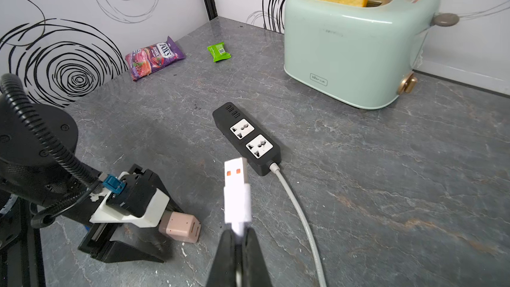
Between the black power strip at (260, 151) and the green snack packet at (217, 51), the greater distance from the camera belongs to the green snack packet.
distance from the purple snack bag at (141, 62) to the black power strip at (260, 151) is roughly 48.7 centimeters
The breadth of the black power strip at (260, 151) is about 5.4 centimeters.
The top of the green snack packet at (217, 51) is 1.8 centimeters above the table.
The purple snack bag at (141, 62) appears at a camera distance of 61.1 centimeters.
